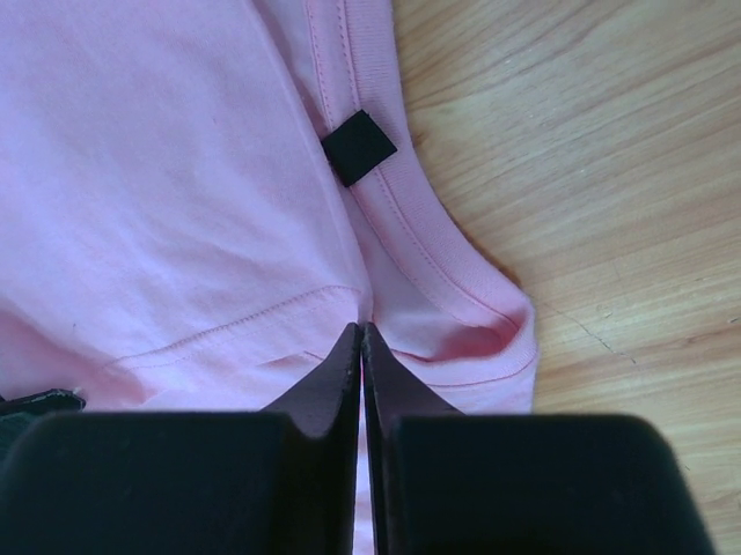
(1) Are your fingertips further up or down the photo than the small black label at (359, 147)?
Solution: down
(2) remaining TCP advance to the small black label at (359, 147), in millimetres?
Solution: 32 mm
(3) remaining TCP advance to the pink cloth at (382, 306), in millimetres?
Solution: 14 mm
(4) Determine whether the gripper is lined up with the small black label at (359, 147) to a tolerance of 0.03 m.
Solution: no
